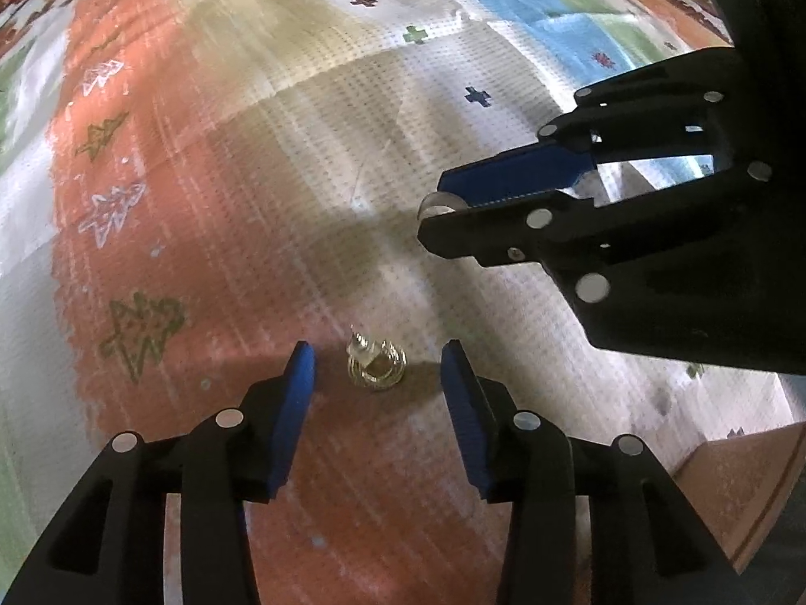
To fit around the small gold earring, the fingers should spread 2.1 cm.
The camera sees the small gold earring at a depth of 11.9 cm.
